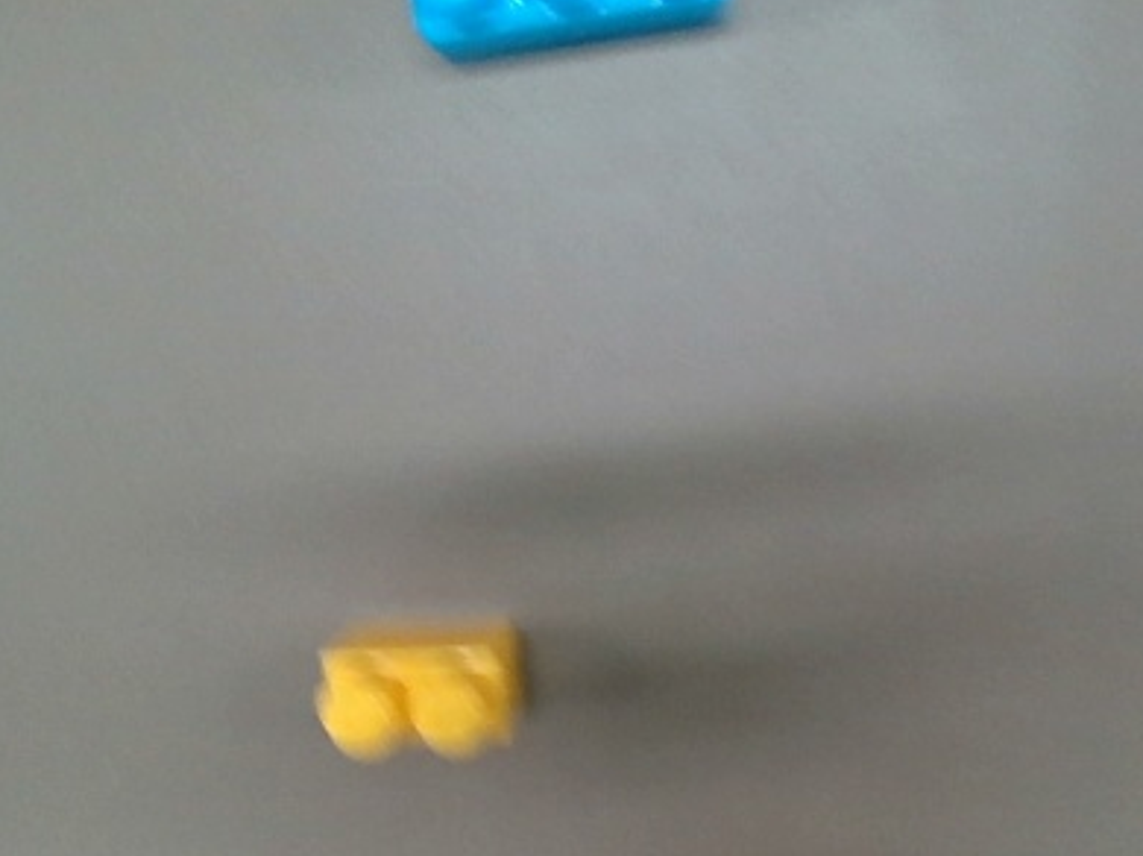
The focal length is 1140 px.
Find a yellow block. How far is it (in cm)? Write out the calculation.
Location: (429, 684)
Edges: (314, 697), (522, 688)
Span in the image = √((522 - 314)² + (697 - 688)²) = 208 px
Real span ≈ 7.4 cm
Depth = focal length × real span / span in the image = 1140 × 7.4 / 208 = 40.6 cm
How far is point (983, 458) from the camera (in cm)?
40.4
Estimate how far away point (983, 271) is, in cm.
38.6
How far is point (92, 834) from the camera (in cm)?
46.0
